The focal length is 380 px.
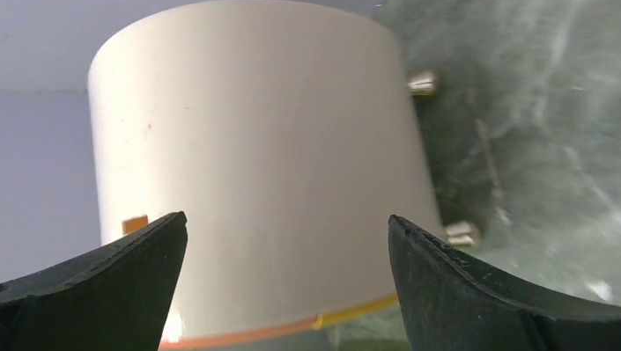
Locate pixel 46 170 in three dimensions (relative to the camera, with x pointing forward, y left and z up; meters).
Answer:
(0.397, 0.284, 0.006)

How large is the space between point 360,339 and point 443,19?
1.120 feet

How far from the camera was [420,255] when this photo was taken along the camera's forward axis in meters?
0.109

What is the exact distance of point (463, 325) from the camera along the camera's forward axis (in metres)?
0.081

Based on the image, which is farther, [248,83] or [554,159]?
[554,159]

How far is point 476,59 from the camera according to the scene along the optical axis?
0.948 feet

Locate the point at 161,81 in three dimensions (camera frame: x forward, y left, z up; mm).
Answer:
(195, 77, 49)

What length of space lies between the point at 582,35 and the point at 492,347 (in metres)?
0.238

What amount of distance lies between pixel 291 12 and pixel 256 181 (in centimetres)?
9.6

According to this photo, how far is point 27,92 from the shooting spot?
1.332ft

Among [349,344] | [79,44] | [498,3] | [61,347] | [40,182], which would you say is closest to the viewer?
[61,347]

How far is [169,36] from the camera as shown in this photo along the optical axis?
199 millimetres

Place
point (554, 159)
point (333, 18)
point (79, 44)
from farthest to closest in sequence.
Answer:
1. point (79, 44)
2. point (554, 159)
3. point (333, 18)

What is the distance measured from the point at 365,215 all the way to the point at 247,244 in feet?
0.204

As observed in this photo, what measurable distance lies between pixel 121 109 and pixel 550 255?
285mm

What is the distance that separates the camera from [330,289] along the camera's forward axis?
0.179 m

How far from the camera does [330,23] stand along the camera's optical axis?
8.46 inches

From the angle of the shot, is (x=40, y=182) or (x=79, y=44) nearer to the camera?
(x=79, y=44)

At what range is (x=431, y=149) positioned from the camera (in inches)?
13.03

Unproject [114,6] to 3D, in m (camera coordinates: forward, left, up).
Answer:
(0.310, 0.163, 0.141)

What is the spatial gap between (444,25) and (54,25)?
0.327m

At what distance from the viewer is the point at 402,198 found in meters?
0.217

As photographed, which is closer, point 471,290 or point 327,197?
point 471,290
